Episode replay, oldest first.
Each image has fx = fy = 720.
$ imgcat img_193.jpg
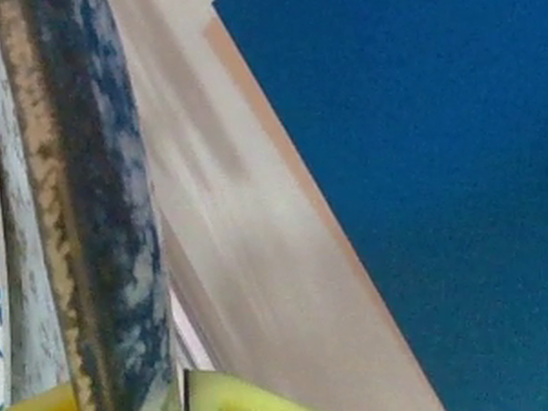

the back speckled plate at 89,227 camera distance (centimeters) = 5.3
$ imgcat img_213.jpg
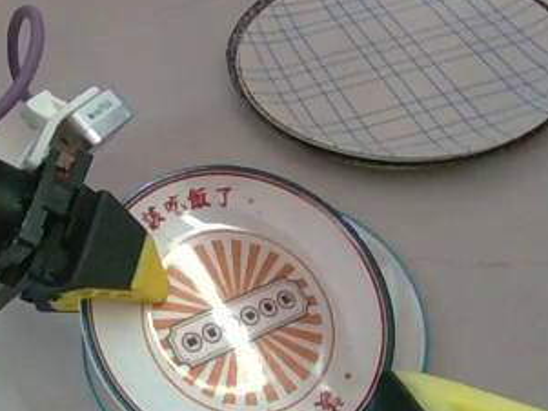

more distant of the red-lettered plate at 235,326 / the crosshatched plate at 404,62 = crosshatched plate
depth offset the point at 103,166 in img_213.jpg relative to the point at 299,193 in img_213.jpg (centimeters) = 10.9
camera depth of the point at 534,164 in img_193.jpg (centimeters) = 20.1
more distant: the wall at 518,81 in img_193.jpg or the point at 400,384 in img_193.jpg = point at 400,384 in img_193.jpg
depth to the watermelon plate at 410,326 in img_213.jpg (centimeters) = 44.1
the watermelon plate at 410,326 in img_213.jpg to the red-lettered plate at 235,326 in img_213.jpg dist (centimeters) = 10.3
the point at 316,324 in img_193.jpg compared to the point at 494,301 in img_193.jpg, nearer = point at 494,301 in img_193.jpg
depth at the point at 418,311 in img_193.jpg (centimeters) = 26.3
